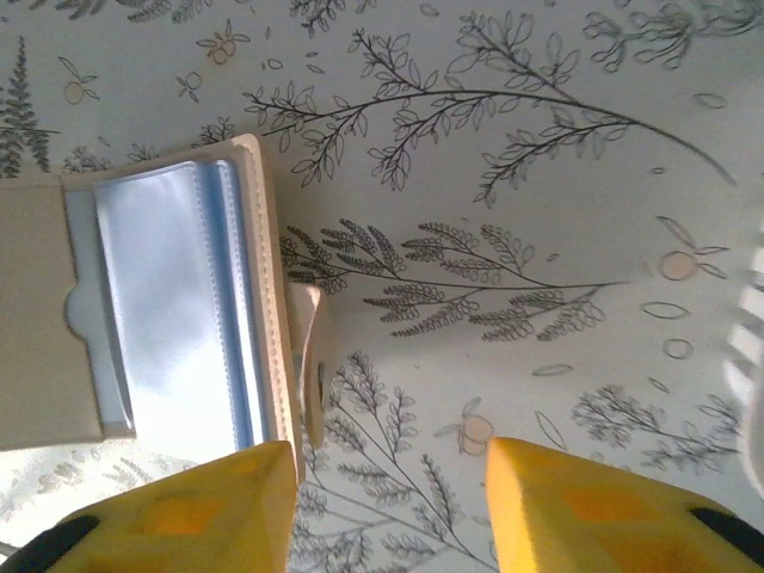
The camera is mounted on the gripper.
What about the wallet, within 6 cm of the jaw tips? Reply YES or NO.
NO.
